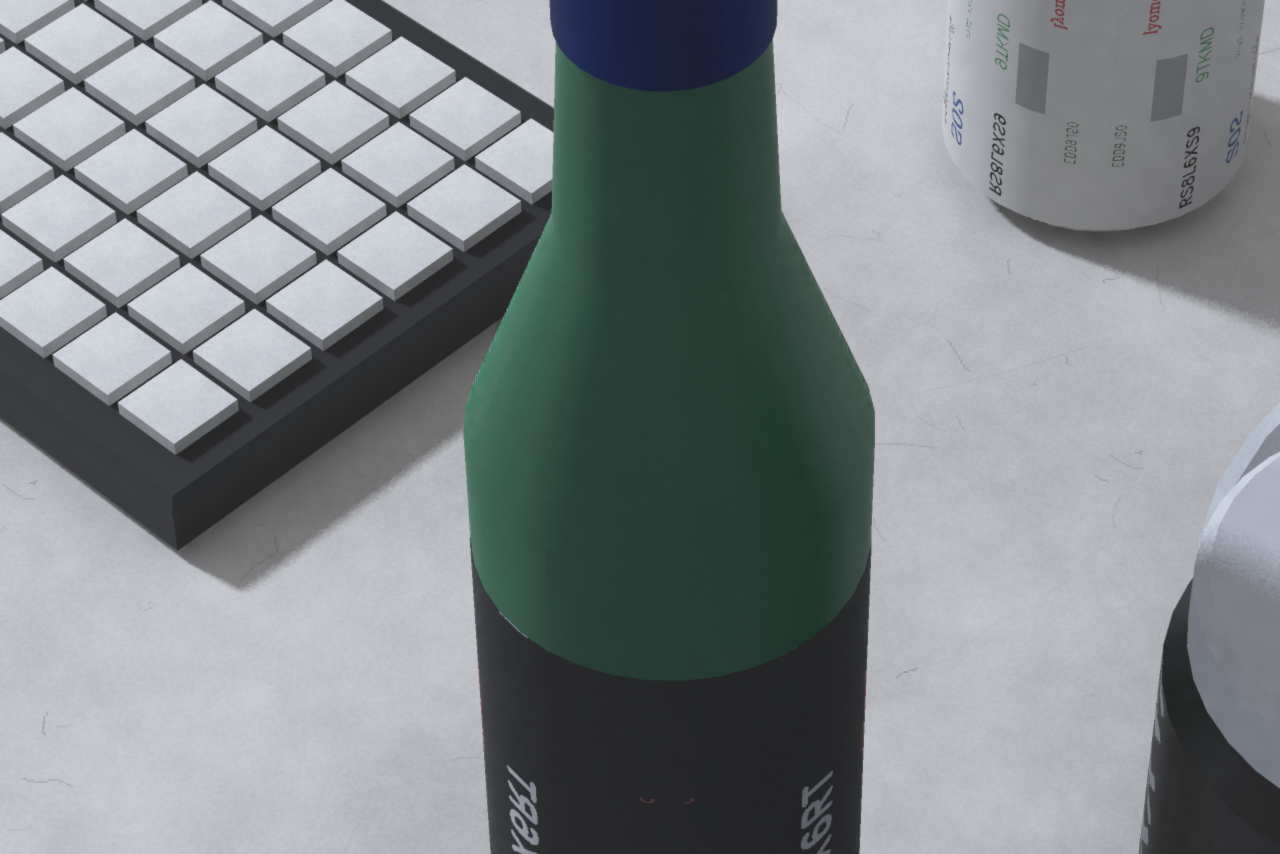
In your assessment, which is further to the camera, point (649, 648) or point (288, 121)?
point (288, 121)

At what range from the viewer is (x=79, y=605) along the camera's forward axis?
74.5cm

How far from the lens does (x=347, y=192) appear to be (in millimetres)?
799

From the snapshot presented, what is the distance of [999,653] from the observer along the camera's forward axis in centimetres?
73.3

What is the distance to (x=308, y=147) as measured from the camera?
81.2 centimetres

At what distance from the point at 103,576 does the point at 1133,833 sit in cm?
19.8

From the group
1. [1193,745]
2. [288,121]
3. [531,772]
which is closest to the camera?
[1193,745]

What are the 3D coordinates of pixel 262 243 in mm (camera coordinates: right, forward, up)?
(-74, 789, 36)

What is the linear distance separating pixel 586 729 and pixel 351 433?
0.196m

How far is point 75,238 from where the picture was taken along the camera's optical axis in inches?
31.14

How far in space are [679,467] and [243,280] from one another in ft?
0.800

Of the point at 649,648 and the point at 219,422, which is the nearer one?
the point at 649,648

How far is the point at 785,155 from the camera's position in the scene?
830 millimetres

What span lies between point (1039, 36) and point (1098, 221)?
1.85 inches

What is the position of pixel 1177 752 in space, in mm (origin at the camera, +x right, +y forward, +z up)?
(74, 552, -45)

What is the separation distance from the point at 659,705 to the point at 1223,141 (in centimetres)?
26.5

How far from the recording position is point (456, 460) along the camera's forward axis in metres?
0.770

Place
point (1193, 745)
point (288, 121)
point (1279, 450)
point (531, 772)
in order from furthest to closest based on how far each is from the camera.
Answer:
point (288, 121), point (1279, 450), point (531, 772), point (1193, 745)

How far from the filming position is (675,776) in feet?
1.948

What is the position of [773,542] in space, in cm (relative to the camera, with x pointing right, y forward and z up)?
(1.9, 56.4, -1.6)

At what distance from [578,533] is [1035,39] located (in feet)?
0.806

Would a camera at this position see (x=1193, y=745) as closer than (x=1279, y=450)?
Yes

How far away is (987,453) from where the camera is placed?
0.769 meters
